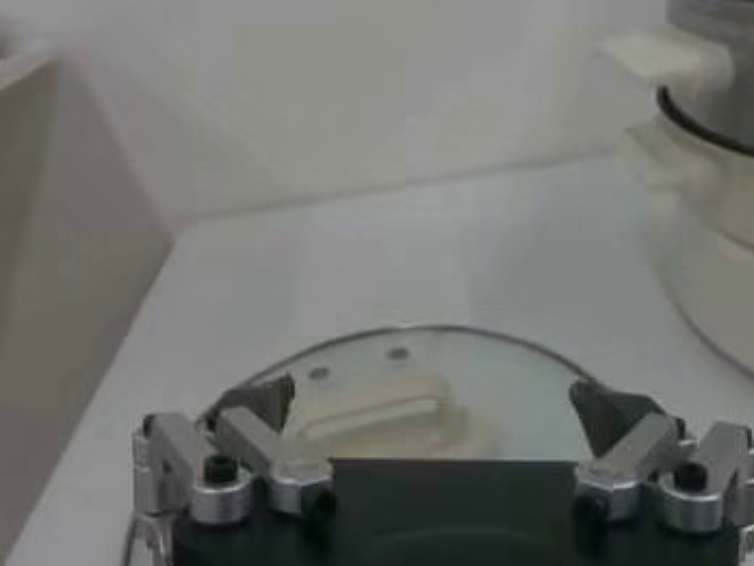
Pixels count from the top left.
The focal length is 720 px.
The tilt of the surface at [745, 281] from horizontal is 88°.
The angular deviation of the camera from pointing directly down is 59°.
